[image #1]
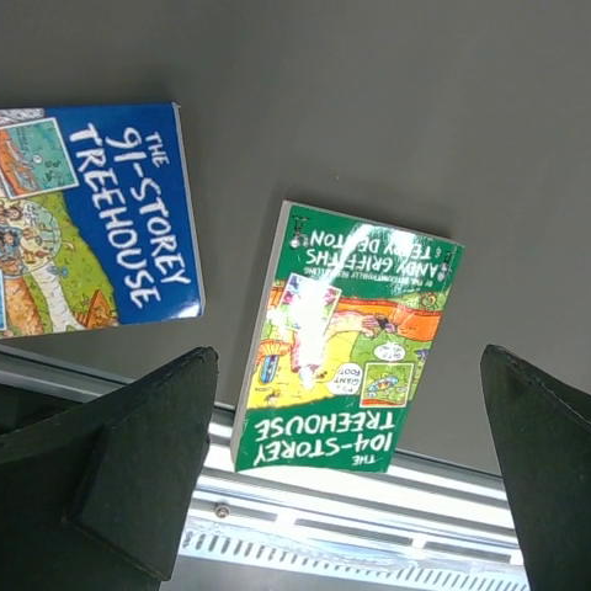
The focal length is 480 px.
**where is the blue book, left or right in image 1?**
Left

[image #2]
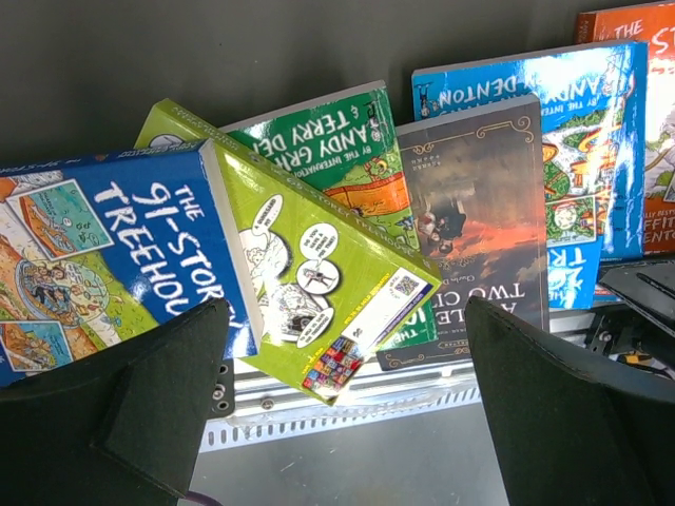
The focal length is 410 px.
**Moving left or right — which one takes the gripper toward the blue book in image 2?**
Right

